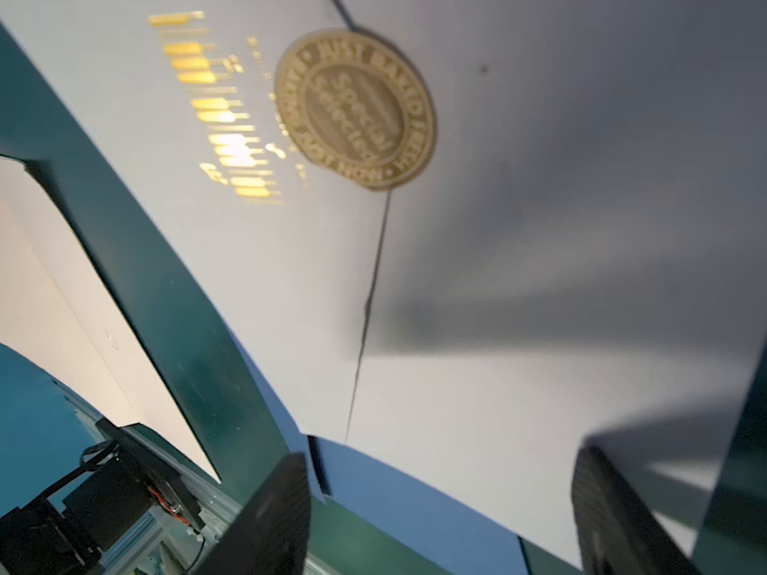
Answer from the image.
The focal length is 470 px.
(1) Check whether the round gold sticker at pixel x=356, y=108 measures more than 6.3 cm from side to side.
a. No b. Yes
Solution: a.
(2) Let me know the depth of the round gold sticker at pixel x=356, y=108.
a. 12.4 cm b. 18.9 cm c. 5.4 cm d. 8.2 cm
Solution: d.
